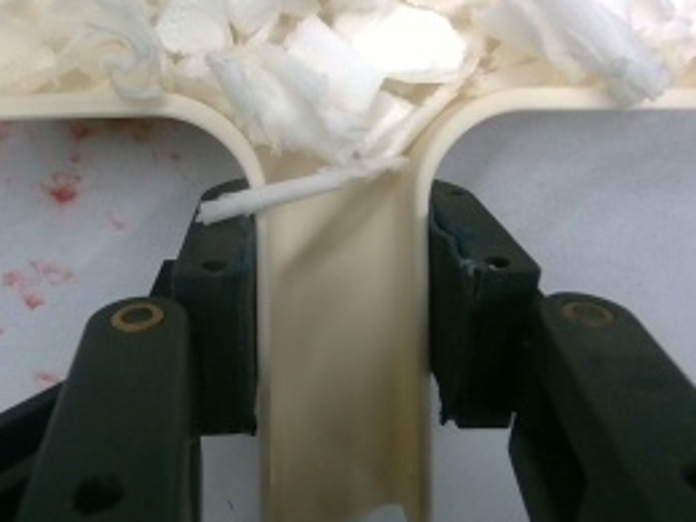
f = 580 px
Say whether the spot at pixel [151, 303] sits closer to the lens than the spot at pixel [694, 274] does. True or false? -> true
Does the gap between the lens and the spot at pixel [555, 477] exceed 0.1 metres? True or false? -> false
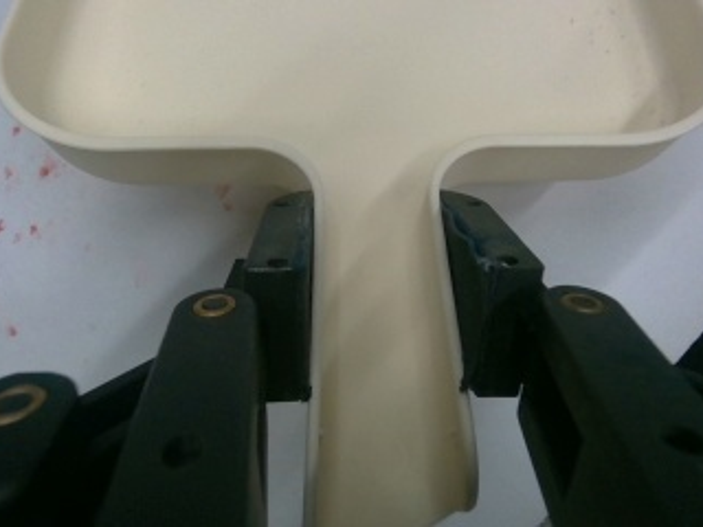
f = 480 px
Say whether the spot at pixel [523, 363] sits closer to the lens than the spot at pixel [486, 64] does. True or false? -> true
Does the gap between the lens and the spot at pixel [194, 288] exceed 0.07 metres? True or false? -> true
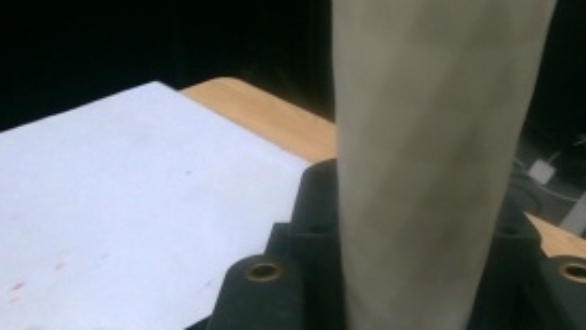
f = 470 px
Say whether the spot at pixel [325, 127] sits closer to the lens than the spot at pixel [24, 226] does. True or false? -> false
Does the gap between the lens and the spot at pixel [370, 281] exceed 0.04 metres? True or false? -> true
